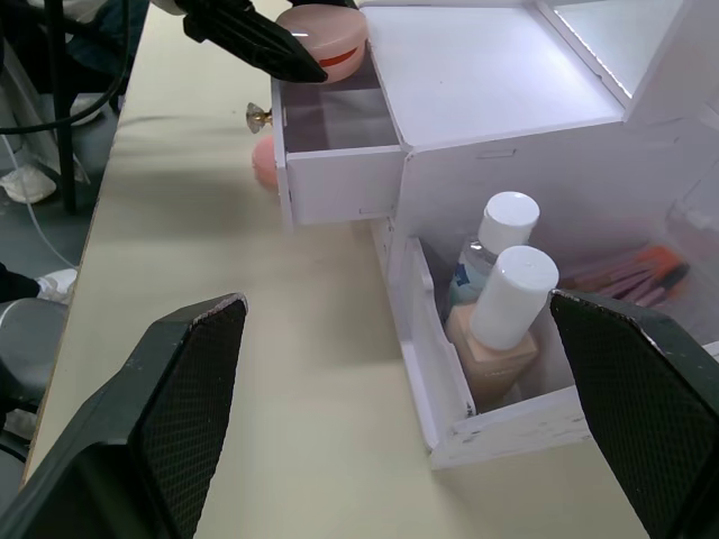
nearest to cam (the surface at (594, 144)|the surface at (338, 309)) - The surface at (594, 144).
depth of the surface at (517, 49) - 280 mm.
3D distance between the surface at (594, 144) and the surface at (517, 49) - 92 mm.
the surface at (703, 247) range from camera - 271 mm.
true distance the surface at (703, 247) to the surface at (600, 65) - 128 mm.
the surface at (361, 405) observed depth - 260 mm.
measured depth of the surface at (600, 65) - 257 mm.
